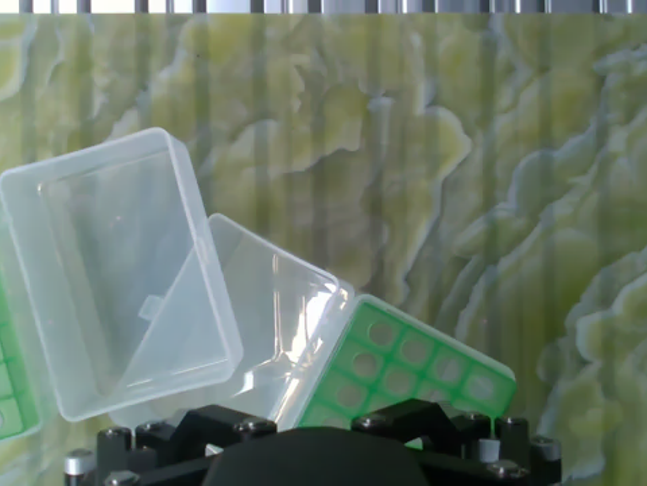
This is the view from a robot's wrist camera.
Q: The lid near 121,270: how long? Roughly is fine.
A: 0.14 m
Q: Depth reading at the lid near 121,270? Roughly is fine.
A: 0.42 m
